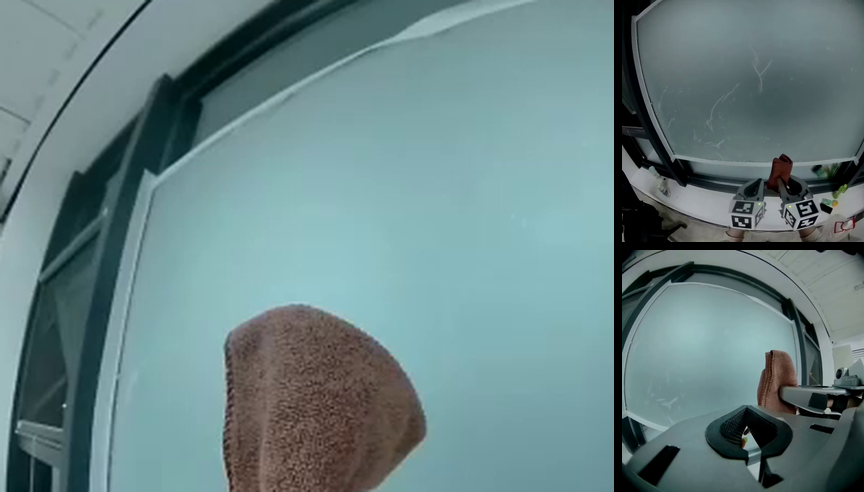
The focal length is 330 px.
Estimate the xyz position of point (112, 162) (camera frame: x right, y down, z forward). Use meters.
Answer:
(-1.025, -0.493, 1.686)

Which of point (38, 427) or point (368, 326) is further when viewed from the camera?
point (38, 427)

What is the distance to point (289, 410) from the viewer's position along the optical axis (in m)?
0.090

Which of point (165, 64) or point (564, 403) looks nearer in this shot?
point (564, 403)

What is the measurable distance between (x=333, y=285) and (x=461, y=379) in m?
0.251

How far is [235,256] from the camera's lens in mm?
716

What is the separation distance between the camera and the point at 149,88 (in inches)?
56.03

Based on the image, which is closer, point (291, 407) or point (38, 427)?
point (291, 407)

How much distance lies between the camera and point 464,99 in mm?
572

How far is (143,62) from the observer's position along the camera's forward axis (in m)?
1.332

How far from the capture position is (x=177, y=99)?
137.6 centimetres

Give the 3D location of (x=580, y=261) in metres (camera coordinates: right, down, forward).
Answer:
(0.341, -0.002, 0.355)

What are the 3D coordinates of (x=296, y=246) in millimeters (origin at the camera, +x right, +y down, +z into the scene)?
(-20, -1, 627)

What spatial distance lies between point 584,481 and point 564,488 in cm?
2.4

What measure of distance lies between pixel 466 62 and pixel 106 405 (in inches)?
45.96

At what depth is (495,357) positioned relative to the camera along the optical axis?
1.172 ft

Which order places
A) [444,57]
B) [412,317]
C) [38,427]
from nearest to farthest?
[412,317] → [444,57] → [38,427]

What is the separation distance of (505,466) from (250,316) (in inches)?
19.16

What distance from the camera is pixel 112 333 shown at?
84.4 centimetres

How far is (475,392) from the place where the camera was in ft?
1.143

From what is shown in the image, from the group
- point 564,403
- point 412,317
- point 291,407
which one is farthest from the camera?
point 412,317

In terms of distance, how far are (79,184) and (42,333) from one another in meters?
0.878

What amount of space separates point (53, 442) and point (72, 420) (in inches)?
11.72
